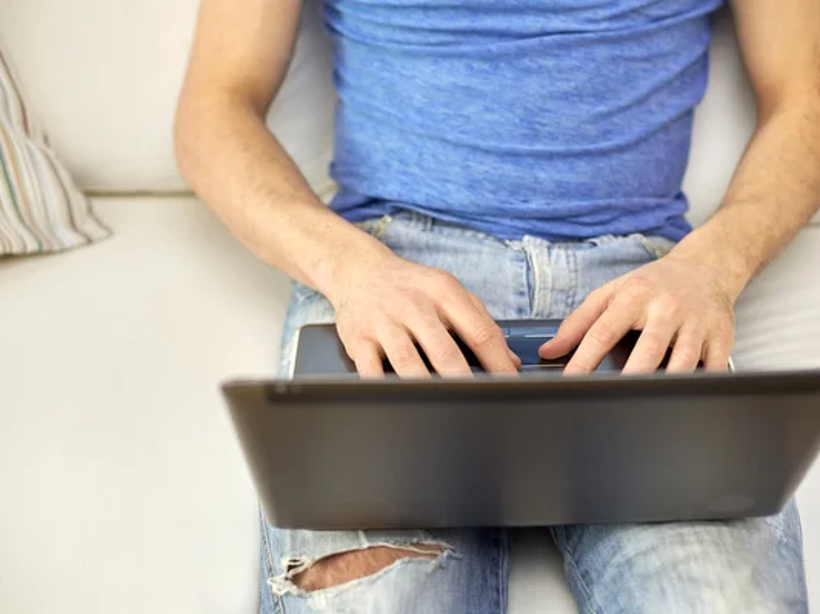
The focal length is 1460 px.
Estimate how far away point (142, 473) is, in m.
1.18
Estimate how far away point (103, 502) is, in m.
1.15
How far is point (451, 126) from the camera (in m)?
1.26
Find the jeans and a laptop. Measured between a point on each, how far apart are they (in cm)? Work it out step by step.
Jeans: pixel (583, 550), depth ≈ 107.0 cm
Laptop: pixel (526, 442), depth ≈ 89.3 cm
Difference in the image plane ≈ 10.7 cm
Depth difference = 107.0 − 89.3 = 17.7 cm
Total distance = √(difference in the image plane² + depth difference²) = √(10.7² + 17.7²) = 20.7 cm
